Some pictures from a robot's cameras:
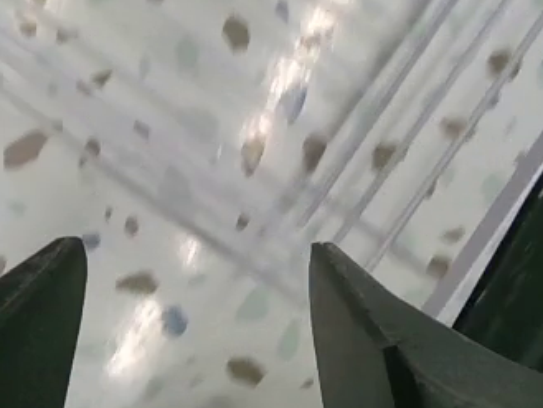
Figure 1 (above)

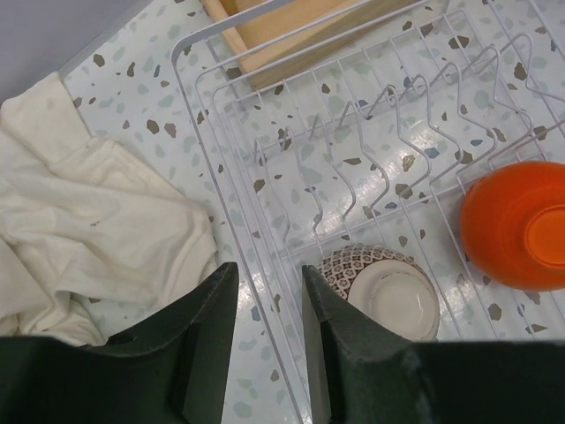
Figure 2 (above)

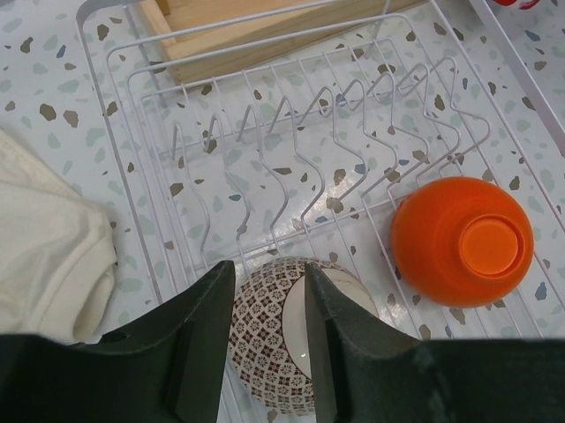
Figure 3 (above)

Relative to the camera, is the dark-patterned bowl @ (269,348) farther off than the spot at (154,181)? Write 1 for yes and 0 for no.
0
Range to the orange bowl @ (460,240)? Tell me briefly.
Roughly 246 millimetres from the viewpoint.
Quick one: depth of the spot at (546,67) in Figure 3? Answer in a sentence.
The depth is 420 millimetres.
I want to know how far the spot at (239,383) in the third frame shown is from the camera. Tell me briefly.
285 millimetres or so.
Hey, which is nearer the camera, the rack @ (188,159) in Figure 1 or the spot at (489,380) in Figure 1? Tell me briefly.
Looks like the spot at (489,380) in Figure 1.
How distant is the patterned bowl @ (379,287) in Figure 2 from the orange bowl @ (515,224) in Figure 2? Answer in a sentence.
I'd say 115 millimetres.
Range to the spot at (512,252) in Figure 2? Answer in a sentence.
It's roughly 264 millimetres from the lens.
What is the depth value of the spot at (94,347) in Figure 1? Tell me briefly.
Roughly 310 millimetres from the viewpoint.
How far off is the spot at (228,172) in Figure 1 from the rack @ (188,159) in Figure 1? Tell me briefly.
Just about 20 millimetres.
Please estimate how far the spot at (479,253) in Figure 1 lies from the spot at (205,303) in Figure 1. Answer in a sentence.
It comes to 148 millimetres.
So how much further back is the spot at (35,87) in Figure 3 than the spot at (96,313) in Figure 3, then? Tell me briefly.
59 millimetres more distance.
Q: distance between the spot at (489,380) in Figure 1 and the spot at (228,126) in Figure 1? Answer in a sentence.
My estimate is 239 millimetres.
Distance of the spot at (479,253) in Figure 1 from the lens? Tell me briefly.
Somewhere near 351 millimetres.
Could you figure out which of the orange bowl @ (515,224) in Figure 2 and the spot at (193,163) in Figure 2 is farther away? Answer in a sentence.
It would be the spot at (193,163) in Figure 2.
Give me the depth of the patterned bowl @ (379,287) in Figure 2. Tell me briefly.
Maybe 254 millimetres.
